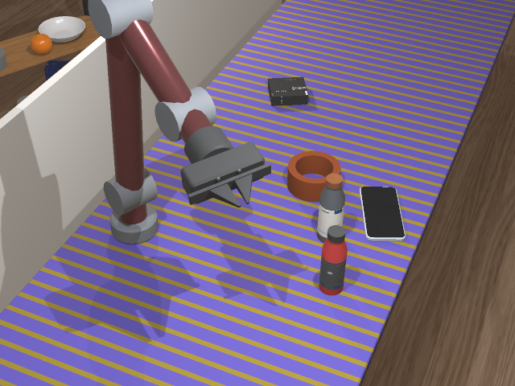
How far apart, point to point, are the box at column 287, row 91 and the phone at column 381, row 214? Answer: 1.5 feet.
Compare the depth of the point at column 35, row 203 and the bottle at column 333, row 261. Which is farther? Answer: The point at column 35, row 203.
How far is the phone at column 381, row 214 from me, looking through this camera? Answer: 5.2 feet.
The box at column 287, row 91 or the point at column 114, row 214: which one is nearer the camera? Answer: The point at column 114, row 214.
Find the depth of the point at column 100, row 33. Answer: 4.0 feet.
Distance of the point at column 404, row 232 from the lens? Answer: 5.0 feet.
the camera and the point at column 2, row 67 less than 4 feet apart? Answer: No.
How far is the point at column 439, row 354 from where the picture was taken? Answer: 7.2 feet.
